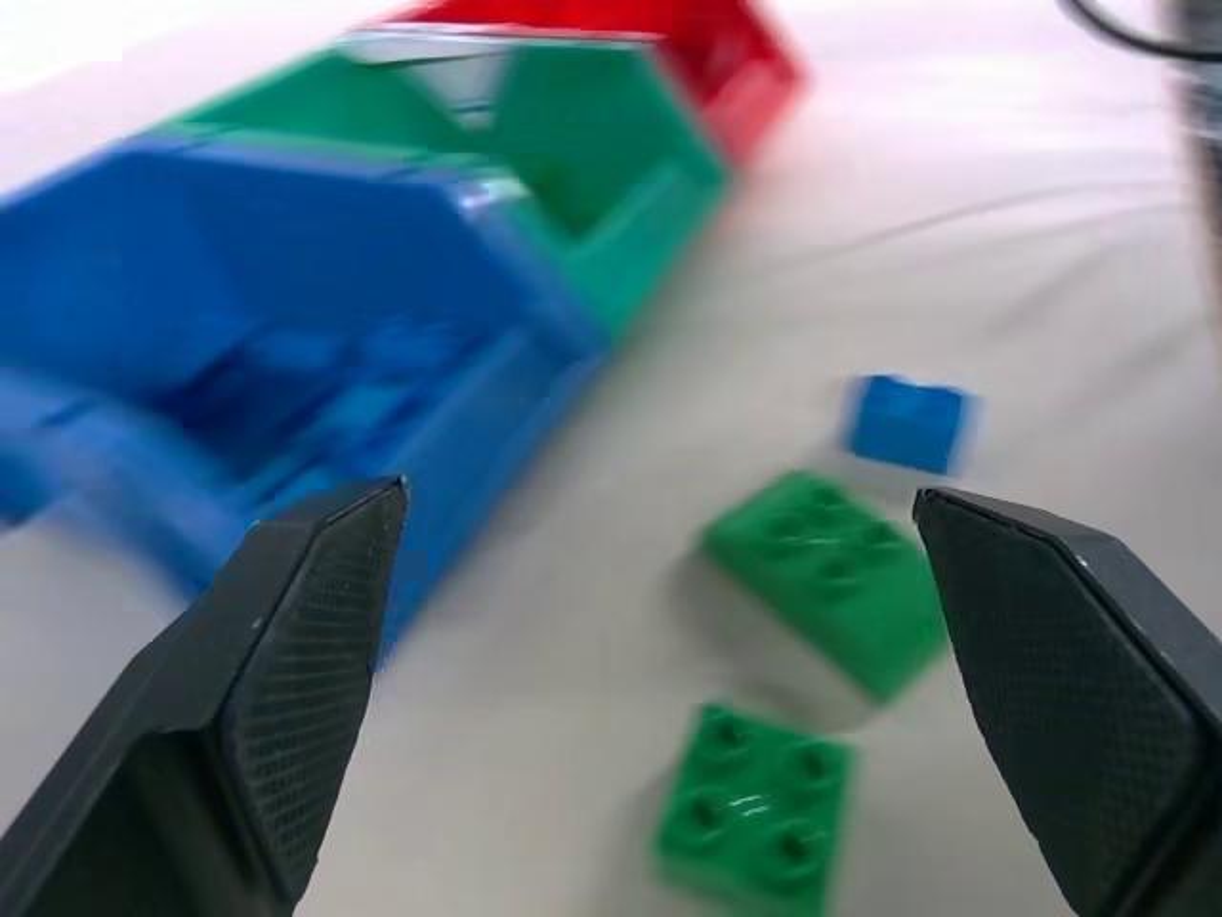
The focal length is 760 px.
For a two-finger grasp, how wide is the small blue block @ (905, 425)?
1.1 inches

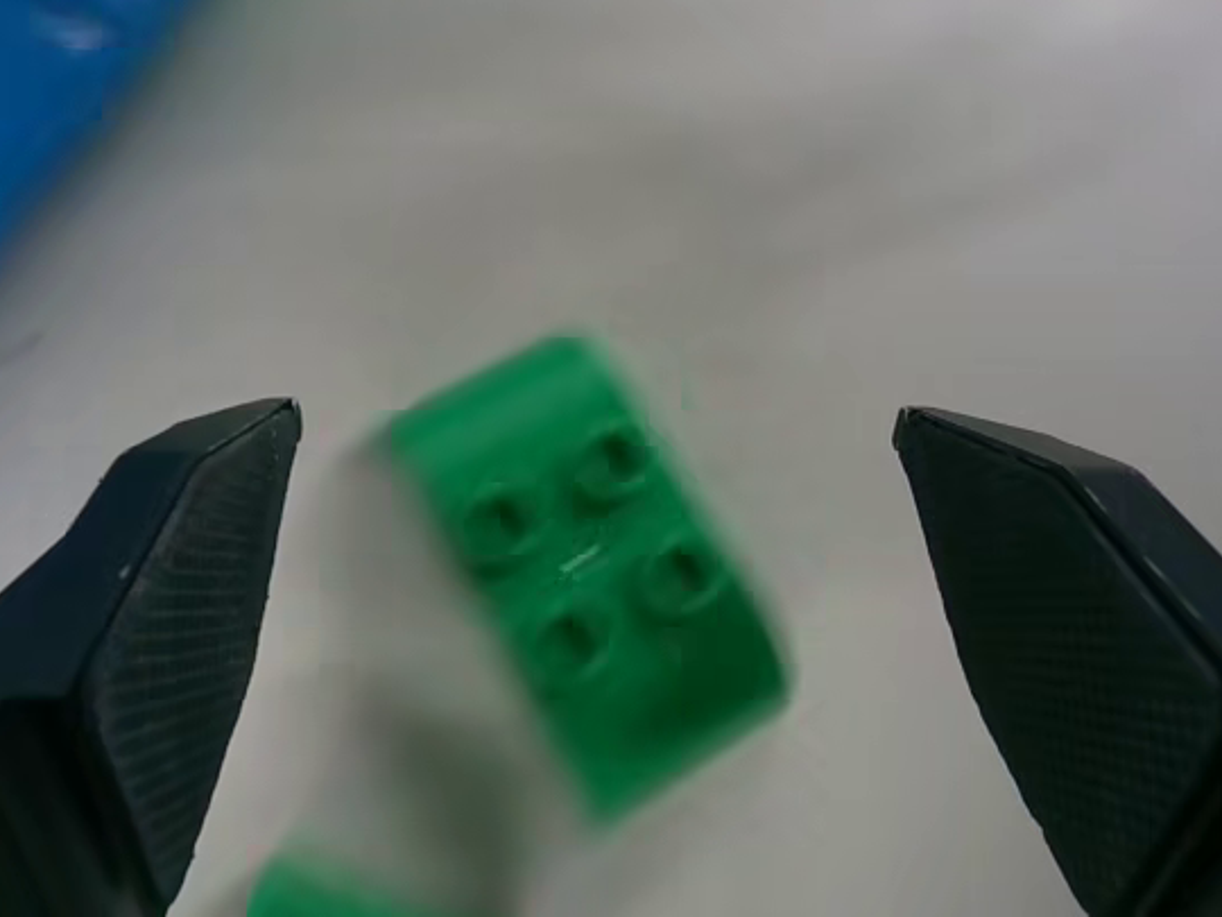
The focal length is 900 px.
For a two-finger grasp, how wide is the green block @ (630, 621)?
1.2 inches

